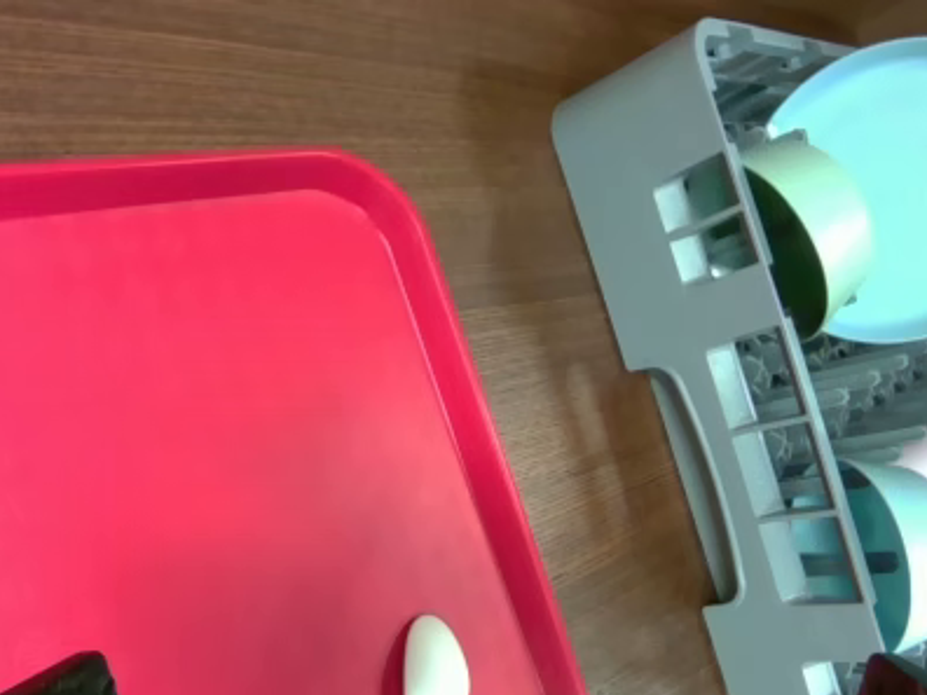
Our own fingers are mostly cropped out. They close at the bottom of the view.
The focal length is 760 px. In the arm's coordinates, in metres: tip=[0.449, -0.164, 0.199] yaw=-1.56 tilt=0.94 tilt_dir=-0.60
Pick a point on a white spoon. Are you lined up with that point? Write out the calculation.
White spoon: at (436, 675)
Going straight down, the gripper lands at: (105, 645)
Gap right in the picture ≈ 0.130 m
Gap up in the picture ≈ -0.012 m
Picture right, in the arm's axes = (cos(yaw), sin(yaw)) = (cos(-1.56), sin(-1.56)) = (0.011, -1.000)
Picture up, in the arm's axes = (-sin(yaw), cos(yaw)) = (1.000, 0.011)
Move = gap right * picture right + gap up * picture up = 0.130 * (0.011, -1.000) + (-0.012) * (1.000, 0.011) = (-0.011, -0.130) m
Target = tip + move = (0.449, -0.164) + (-0.011, -0.130) = (0.438, -0.294) m
Length of the move = sqrt((-0.011)^2 + (-0.130)^2) = 0.130 m
Lined up (within 0.02 m)? 0.130 >= 0.02, so no
